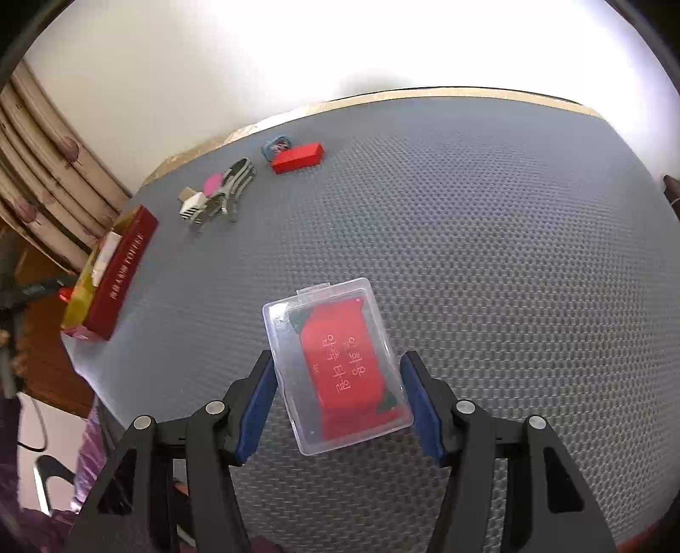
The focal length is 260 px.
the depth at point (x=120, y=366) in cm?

The camera is separated from point (x=120, y=366) by 29.4 cm.

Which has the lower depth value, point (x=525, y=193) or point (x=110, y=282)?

Of the two, point (x=525, y=193) and point (x=110, y=282), the one nearest the camera is point (x=525, y=193).

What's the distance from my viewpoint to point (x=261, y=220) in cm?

The depth of point (x=261, y=220) is 31.1 cm.

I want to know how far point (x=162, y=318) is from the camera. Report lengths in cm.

In camera coordinates, point (x=162, y=318) has a depth of 29.8 cm.

